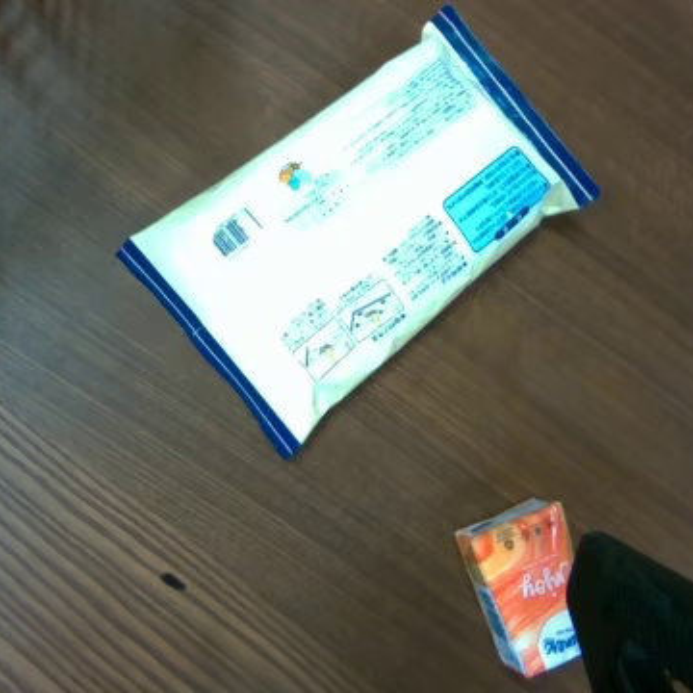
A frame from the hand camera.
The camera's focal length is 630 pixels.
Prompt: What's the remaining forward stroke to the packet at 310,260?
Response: 24.2 cm.

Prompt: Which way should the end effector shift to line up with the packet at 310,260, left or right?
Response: Right.

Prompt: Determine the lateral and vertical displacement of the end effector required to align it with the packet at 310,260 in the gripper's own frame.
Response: 2.8 cm right, 3.0 cm down.

